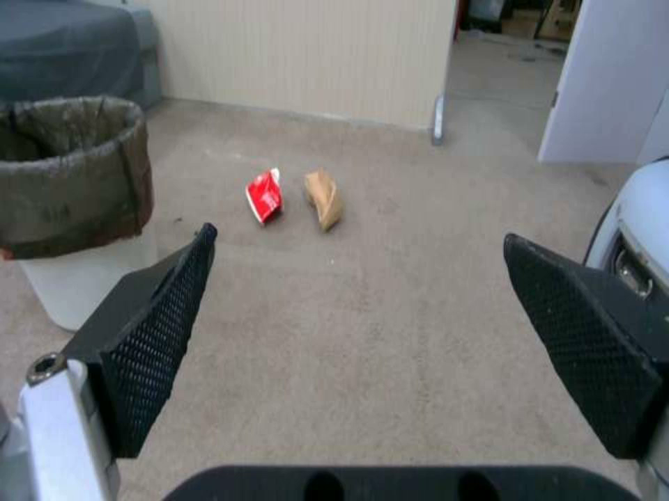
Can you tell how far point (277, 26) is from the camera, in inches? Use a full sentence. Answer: Point (277, 26) lies at roughly 54.2 in from the camera.
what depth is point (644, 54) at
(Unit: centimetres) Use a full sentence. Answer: The distance between the lens and point (644, 54) is 115.2 cm.
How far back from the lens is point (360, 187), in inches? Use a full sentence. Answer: Measured from the camera, point (360, 187) is 42.1 in away.
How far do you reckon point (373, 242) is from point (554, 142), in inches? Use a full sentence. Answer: Between point (373, 242) and point (554, 142), the distance is 34.5 in.
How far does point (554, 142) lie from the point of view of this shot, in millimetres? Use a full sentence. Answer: Relative to the camera, point (554, 142) sits at a depth of 1272 mm.
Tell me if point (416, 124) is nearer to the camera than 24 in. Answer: no
